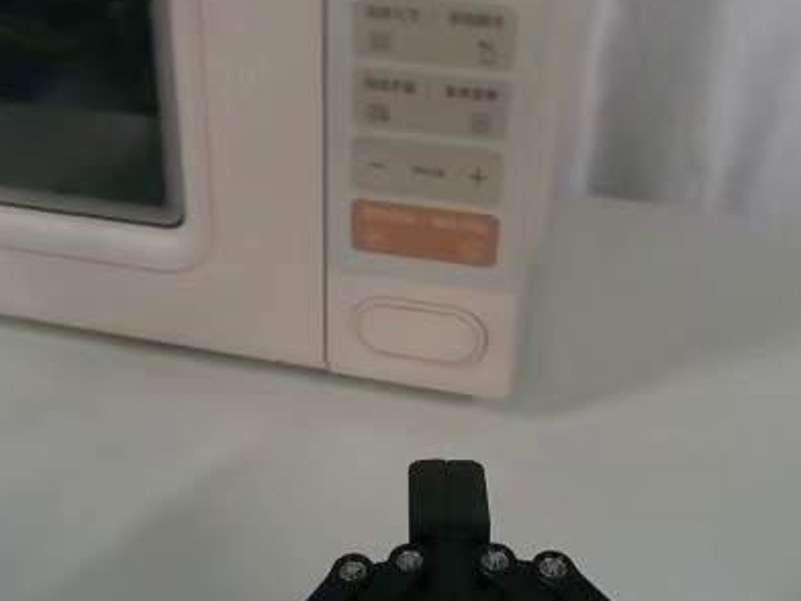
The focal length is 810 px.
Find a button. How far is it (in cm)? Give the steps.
Pixel: (403, 330)
Edges: (355, 322), (484, 340)
Span in pixels = √((484 − 355)² + (340 − 322)²) = 130 px
Actual span ≈ 5.5 cm
Distance from the camera = focal length × actual span / span in pixels = 810 × 5.5 / 130 = 34.3 cm
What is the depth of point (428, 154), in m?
0.304
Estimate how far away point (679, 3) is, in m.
0.587
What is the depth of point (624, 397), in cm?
37.1
